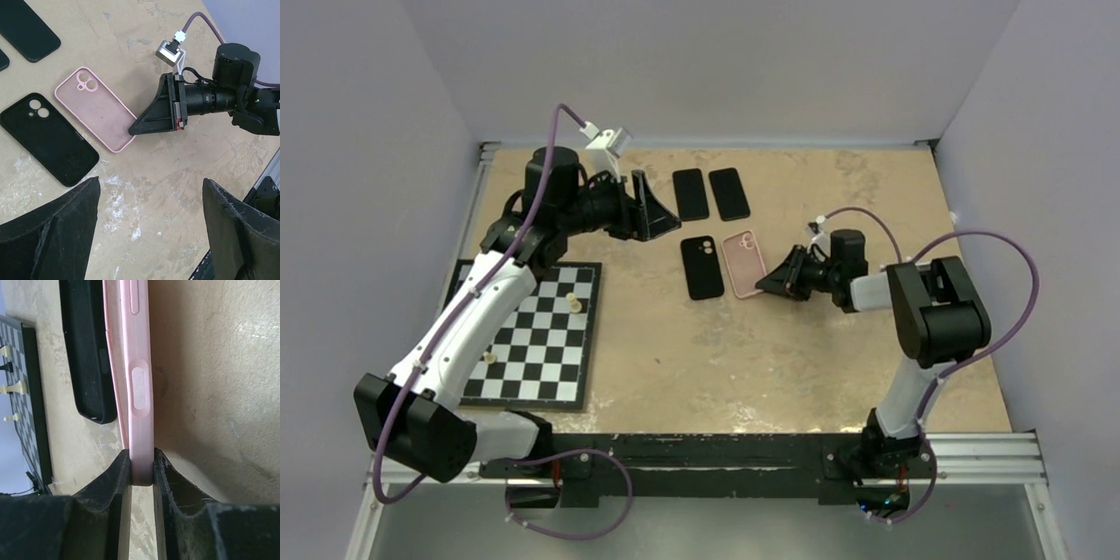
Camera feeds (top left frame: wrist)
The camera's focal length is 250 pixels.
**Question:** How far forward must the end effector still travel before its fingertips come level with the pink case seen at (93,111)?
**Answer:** About 26.1cm, forward only.

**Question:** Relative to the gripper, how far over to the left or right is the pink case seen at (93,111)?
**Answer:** About 11.8cm to the left, I think.

